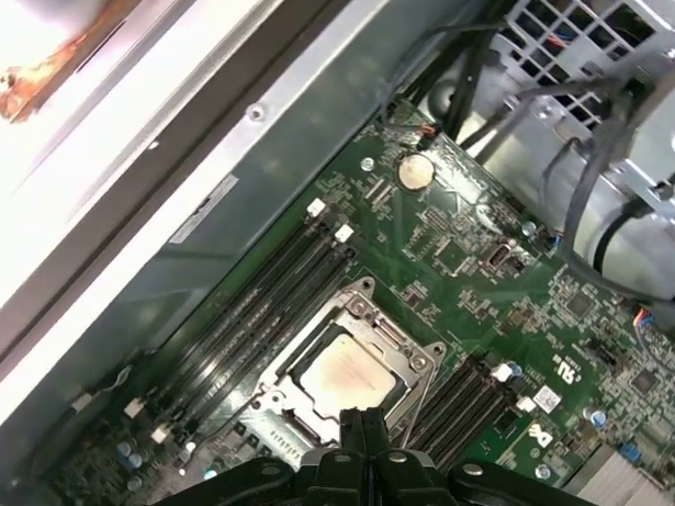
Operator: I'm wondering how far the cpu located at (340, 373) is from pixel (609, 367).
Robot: 15.5 cm
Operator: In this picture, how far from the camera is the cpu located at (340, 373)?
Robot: 24.1 cm
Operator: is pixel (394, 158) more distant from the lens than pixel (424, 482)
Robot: yes
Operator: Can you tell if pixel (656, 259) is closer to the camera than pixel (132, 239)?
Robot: no
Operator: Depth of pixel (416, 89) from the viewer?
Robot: 26.9 cm
